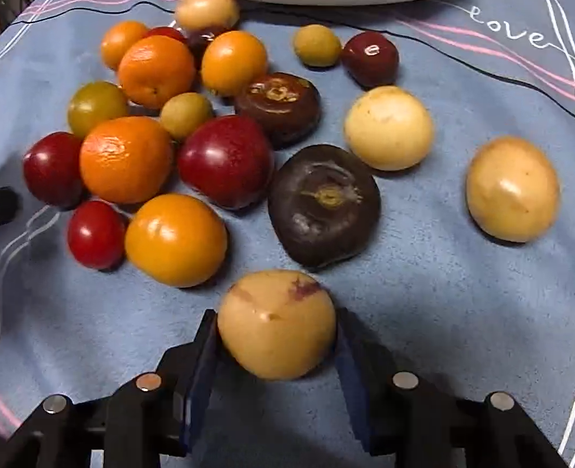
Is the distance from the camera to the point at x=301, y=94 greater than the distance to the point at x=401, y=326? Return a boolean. True
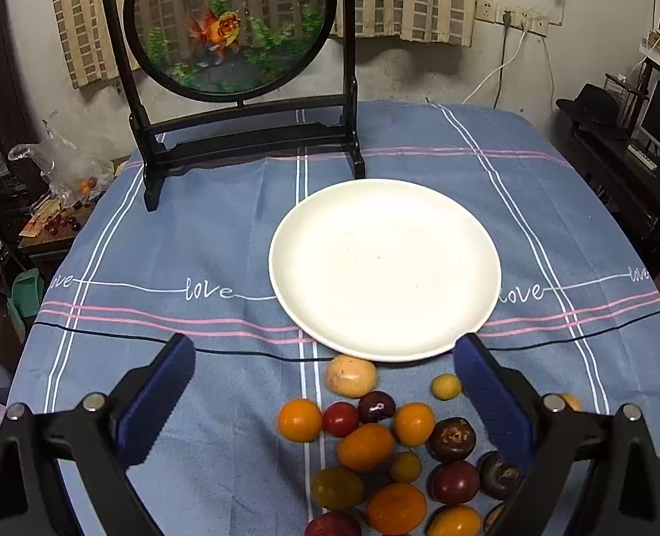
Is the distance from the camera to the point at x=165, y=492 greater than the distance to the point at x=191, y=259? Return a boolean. False
